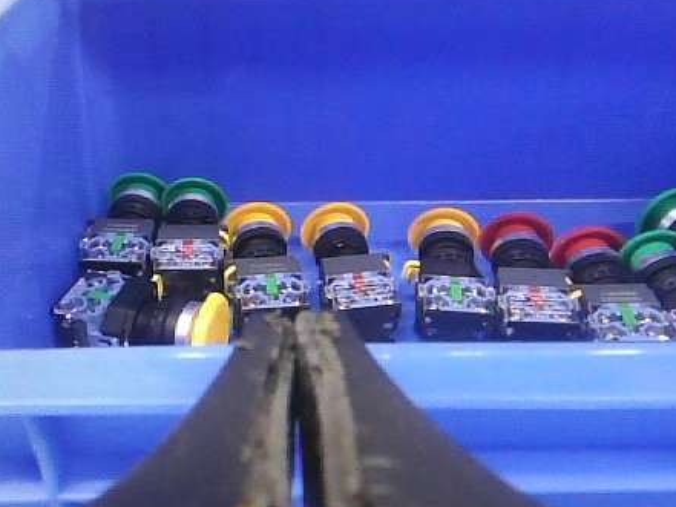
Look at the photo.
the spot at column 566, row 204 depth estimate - 47.1cm
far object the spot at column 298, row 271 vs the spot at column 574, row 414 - The spot at column 298, row 271
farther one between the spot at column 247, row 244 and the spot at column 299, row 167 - The spot at column 299, row 167
